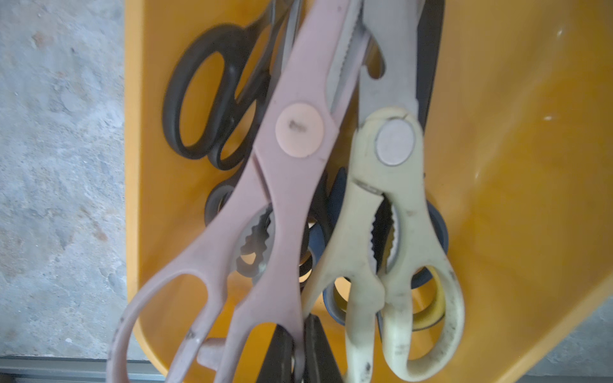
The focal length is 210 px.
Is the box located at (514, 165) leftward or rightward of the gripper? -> I'd say right.
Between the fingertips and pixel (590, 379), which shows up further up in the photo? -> In the photo, the fingertips appear further up.
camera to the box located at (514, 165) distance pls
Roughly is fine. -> 11 cm or so.
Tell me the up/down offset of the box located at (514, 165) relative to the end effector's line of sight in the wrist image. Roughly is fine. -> The box located at (514, 165) is 5 cm up.
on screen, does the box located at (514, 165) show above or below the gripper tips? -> In the camera image, the box located at (514, 165) is above the gripper tips.
